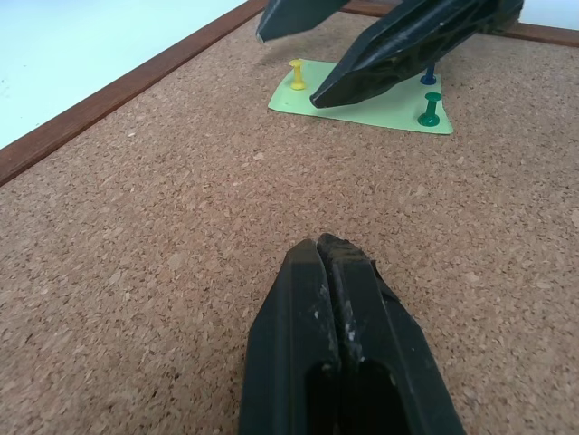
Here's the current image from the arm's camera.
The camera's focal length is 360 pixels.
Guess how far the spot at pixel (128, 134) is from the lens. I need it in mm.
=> About 151mm.
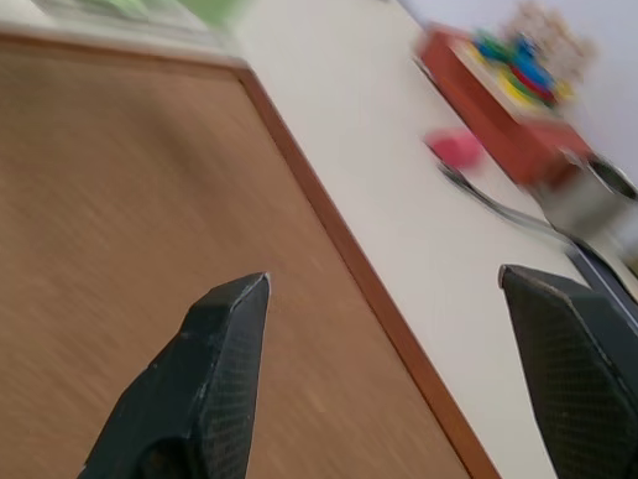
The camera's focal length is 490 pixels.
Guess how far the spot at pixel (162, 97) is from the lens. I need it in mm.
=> About 343mm.
